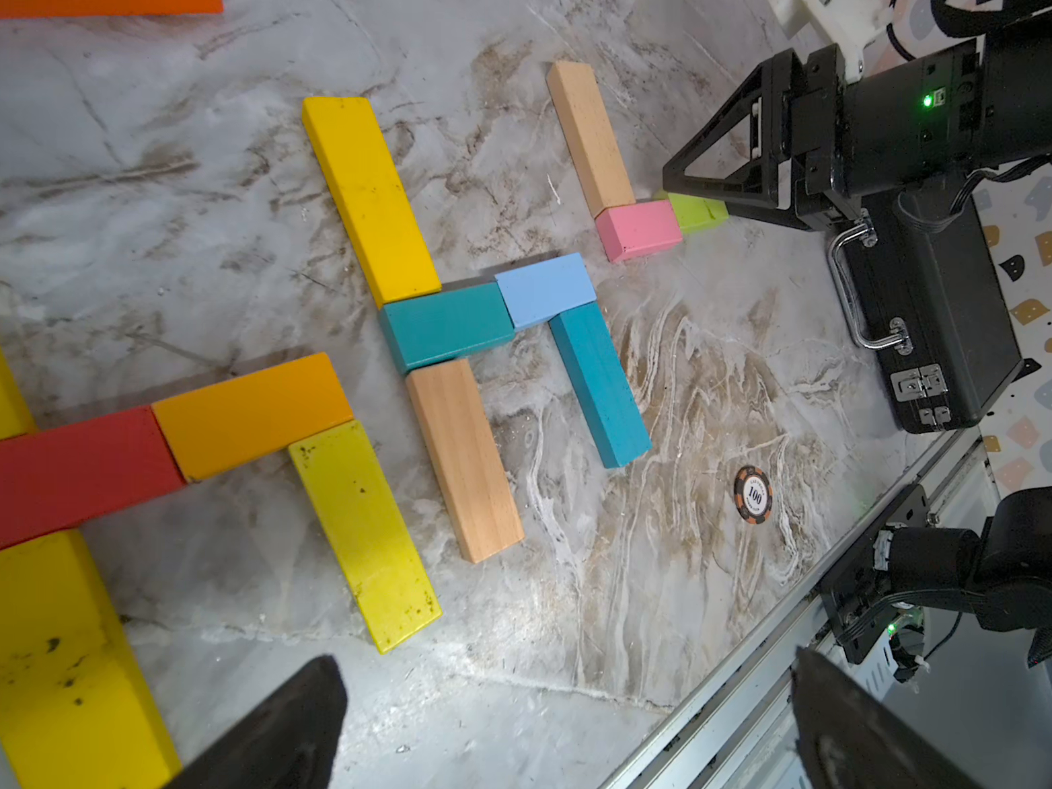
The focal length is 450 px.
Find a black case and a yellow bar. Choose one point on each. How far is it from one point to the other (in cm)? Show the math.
Black case: pixel (925, 278), depth ~ 41.8 cm
Yellow bar: pixel (338, 466), depth ~ 18.8 cm
Difference across the image ~ 44.9 cm
Depth difference = 41.8 - 18.8 = 23.0 cm
Straight-line distance = sqrt(difference across the image**2 + depth difference**2) = sqrt(44.9**2 + 23.0**2) = 50.4 cm
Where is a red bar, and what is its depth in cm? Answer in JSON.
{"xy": [118, 475], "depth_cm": 15.3}
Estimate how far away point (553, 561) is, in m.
0.25
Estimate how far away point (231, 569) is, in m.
0.18
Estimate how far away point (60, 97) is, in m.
0.17
